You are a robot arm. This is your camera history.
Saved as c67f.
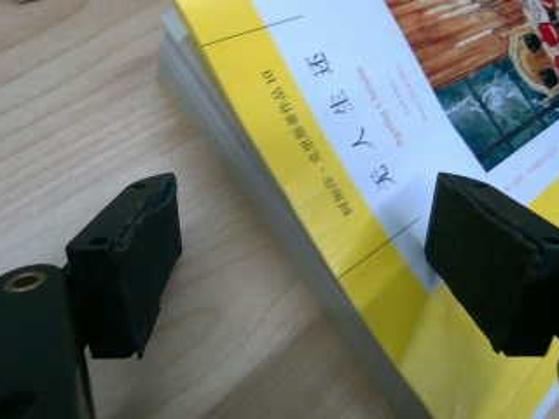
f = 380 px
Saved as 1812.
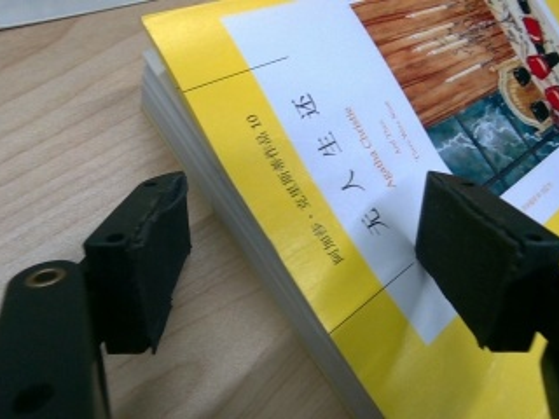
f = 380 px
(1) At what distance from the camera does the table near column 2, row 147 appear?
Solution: about 10.6 cm
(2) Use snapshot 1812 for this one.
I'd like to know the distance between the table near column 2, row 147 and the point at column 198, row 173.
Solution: about 5.5 cm
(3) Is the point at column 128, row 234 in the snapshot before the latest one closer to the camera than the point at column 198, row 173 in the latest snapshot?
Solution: yes
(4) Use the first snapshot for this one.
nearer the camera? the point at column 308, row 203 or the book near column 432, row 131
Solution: the point at column 308, row 203
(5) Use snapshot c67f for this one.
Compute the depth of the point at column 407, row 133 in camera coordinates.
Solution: about 11.2 cm
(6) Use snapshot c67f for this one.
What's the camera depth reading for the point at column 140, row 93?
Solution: about 12.5 cm
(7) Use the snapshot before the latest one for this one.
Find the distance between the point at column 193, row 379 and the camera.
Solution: about 9.3 cm
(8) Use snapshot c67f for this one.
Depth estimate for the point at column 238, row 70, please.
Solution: about 9.5 cm
